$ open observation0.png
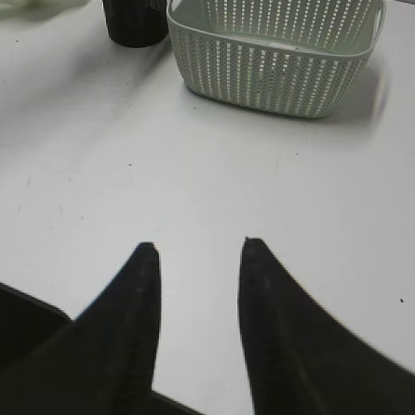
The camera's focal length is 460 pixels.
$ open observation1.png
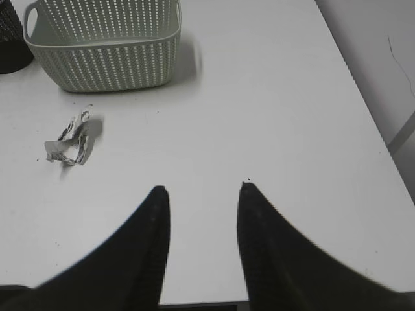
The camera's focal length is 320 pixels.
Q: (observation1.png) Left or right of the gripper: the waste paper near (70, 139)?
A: Left.
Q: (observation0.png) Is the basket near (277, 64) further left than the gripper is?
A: No.
